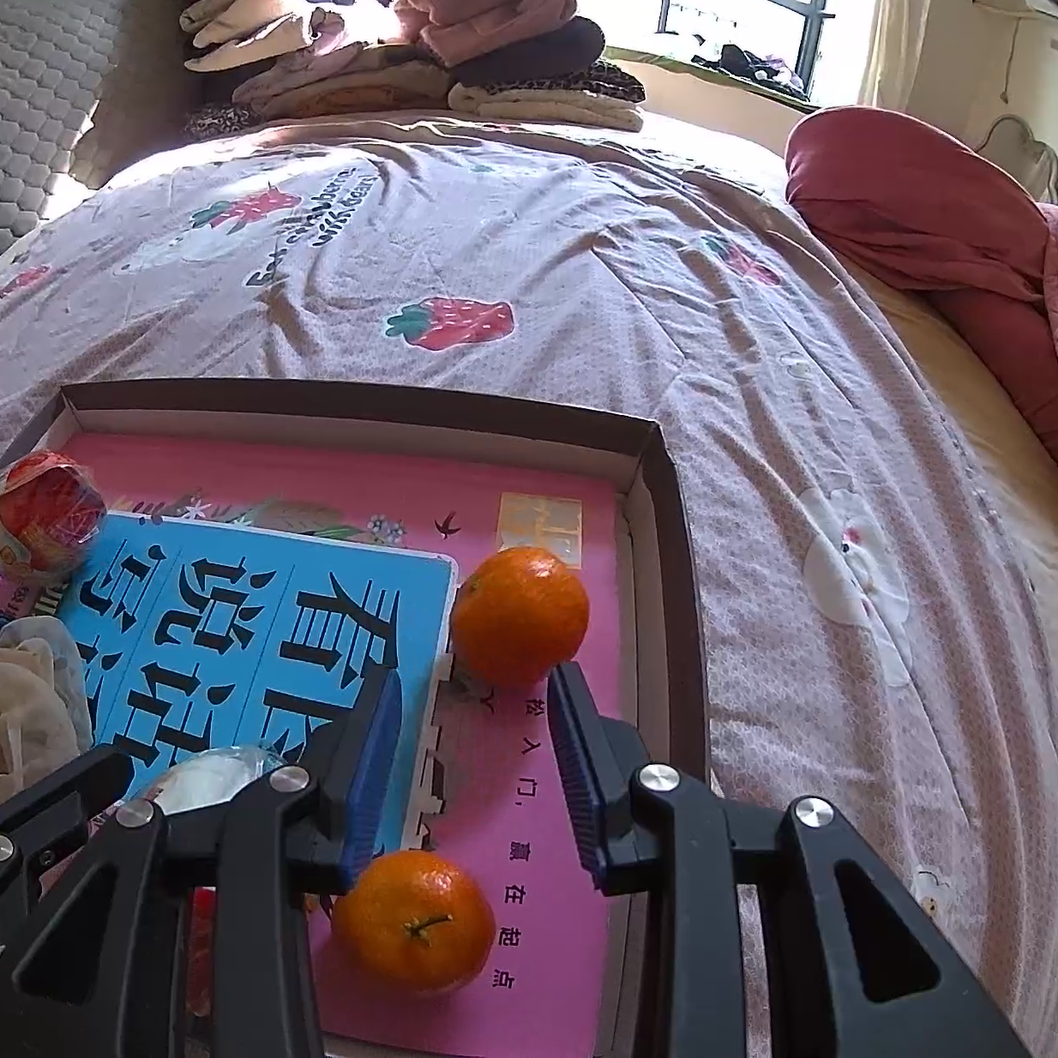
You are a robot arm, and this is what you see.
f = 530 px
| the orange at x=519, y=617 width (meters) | 0.037 |
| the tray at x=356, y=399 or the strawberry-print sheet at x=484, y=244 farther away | strawberry-print sheet |
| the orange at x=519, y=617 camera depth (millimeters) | 135 |
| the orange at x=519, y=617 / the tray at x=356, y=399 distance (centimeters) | 12.4 |
